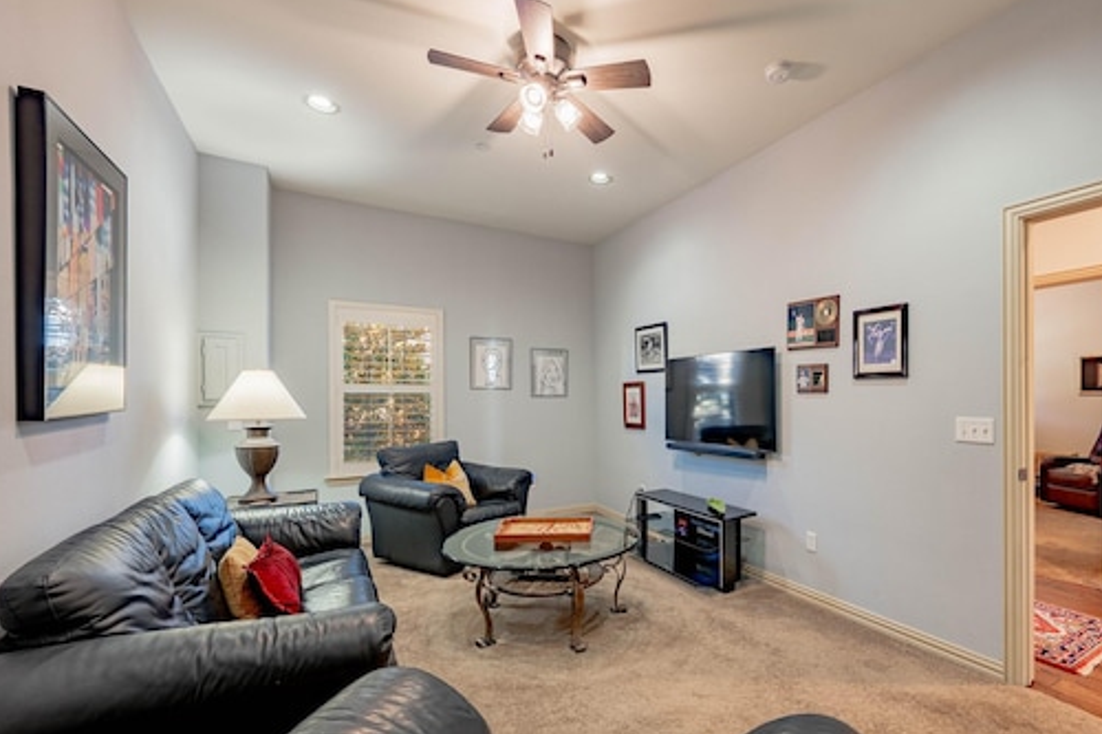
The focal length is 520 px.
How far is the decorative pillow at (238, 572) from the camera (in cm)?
189.0
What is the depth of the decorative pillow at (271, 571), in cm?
197.0
